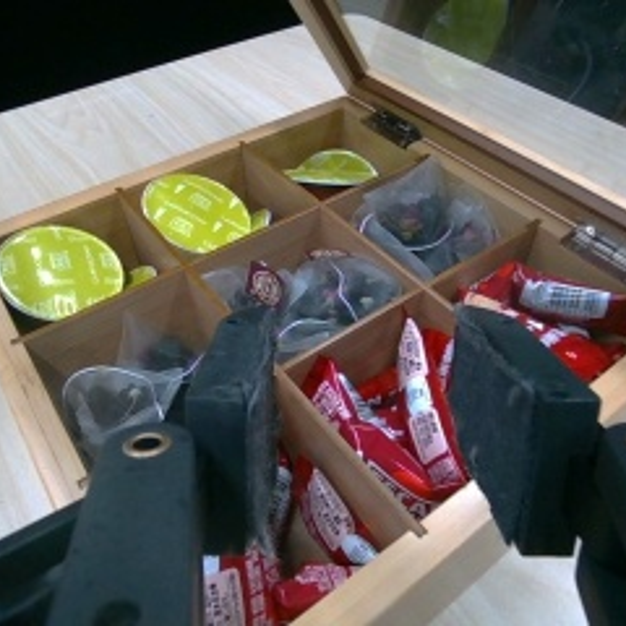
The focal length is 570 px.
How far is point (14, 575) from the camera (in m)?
0.06
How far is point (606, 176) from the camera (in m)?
0.24
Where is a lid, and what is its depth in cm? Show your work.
Pixel: (56, 267)
Edge pixels: (3, 292), (105, 245)
Size in pixels = √((105 - 3)² + (292 - 245)²) = 112 px
Physical size ≈ 4.9 cm
Depth = focal length · physical size / size in pixels = 570 · 4.9 / 112 = 24.9 cm
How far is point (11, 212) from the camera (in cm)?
38.8
